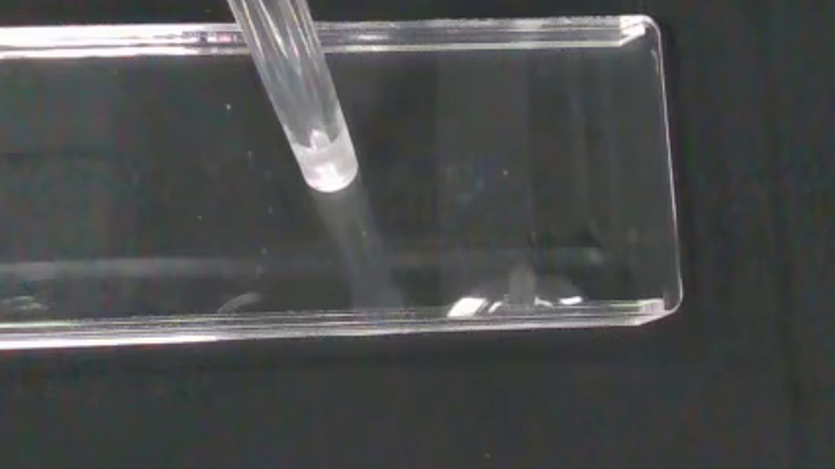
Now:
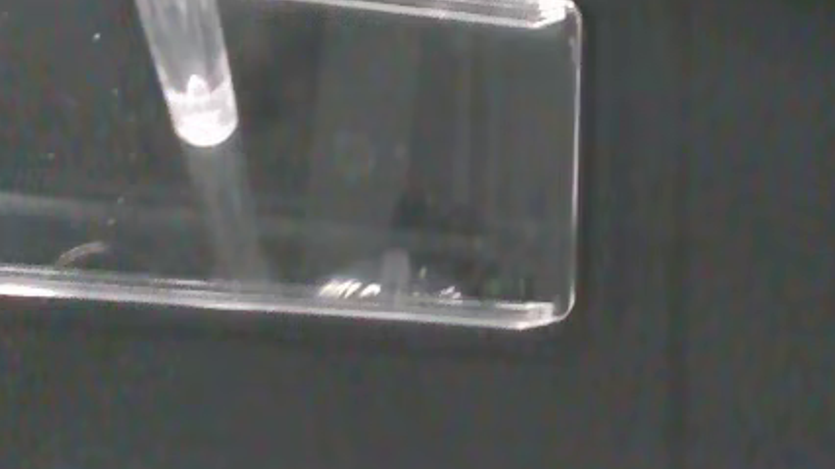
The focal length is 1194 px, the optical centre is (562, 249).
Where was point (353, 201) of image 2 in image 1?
[469, 225]
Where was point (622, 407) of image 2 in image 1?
[739, 389]
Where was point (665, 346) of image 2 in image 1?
[774, 327]
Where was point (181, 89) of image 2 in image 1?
[305, 143]
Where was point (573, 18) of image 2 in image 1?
[652, 32]
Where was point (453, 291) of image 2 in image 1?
[571, 298]
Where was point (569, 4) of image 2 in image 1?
[647, 20]
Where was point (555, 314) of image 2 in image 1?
[667, 309]
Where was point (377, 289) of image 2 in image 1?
[503, 304]
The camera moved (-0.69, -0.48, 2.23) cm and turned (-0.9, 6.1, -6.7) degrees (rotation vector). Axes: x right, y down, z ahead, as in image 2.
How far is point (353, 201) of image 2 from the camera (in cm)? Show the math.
Same point in image 1: (469, 225)
Lens distortion: small
With the camera's turn undone = (469, 225) rotated by (0.9, -6.1, 6.7) degrees = (344, 187)
Shift in y = 187 - 201 = -14 px
Pixels from centre = 187 - 249 = -62 px
Depth = (focal length × move down - pixels from centre × move ahead) / shift = (1194 × (-0.48) - (-62) × 2.23) / (-14) = (-573.12 - (-138.26)) / (-14) = -434.86 / (-14) = 31.1 cm
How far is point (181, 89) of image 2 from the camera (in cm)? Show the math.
Same point in image 1: (305, 143)
Lens distortion: small
With the camera's turn undone = (305, 143) rotated by (0.9, -6.1, 6.7) degrees = (184, 83)
Shift in y = 83 - 89 = -6 px, too small to triangulate
Depth by eye ≈ 28.4 cm
